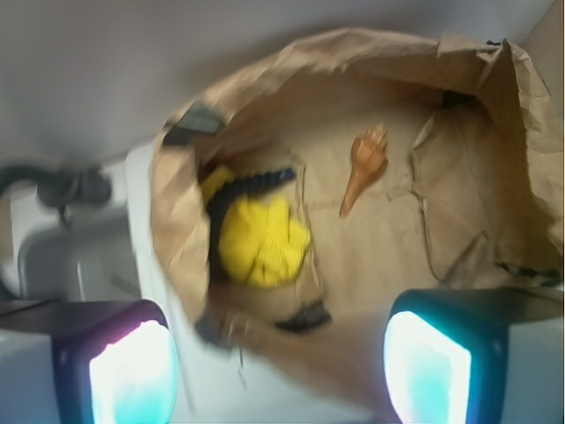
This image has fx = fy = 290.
(1) Distance of the cloth at (259,238) from the lens? Use a full sentence.
Solution: Seen from the camera, the cloth at (259,238) lies at a depth of 24.2 centimetres.
(2) Estimate depth: the surface at (409,147). Use a full sentence.
Solution: Looking through the camera, the surface at (409,147) is about 24.9 centimetres away.
(3) From this vantage point, how far off is the crumpled paper walls at (476,151)? Use a full sentence.
Solution: The depth of the crumpled paper walls at (476,151) is 23.3 centimetres.
(4) Let me know the depth of the surface at (243,147). Use a full sentence.
Solution: The picture puts the surface at (243,147) at a depth of 26.7 centimetres.
